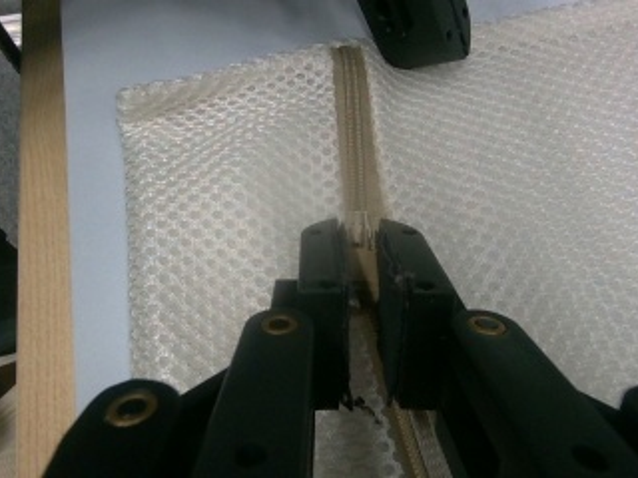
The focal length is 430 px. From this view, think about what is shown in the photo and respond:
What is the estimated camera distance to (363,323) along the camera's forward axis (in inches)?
3.86

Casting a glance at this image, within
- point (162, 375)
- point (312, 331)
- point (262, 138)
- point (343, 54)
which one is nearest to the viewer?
point (312, 331)

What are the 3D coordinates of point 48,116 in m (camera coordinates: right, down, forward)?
(-0.107, -0.049, 0.170)

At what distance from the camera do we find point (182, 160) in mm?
123

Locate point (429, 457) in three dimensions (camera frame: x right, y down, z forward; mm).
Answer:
(23, 45, 89)

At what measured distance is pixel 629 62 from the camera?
14.7 cm

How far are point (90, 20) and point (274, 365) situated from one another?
0.538ft

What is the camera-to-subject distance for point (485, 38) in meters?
0.151

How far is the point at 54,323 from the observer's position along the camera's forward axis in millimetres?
138

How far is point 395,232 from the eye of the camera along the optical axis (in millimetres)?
94

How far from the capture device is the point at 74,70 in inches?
6.03

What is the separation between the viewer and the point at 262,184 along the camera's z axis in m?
0.119

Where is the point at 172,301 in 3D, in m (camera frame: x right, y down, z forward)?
(-0.037, 0.016, 0.108)

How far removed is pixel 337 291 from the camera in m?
0.075

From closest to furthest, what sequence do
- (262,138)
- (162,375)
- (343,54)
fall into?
(162,375) < (262,138) < (343,54)

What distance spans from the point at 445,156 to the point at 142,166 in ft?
0.312

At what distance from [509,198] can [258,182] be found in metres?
0.075

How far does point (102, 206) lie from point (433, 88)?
0.114 metres

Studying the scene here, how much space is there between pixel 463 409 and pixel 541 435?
0.021m

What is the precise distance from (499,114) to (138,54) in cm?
12.8

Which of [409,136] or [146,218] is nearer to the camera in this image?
[146,218]

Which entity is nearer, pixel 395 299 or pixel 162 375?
pixel 395 299

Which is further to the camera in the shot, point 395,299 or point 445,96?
point 445,96
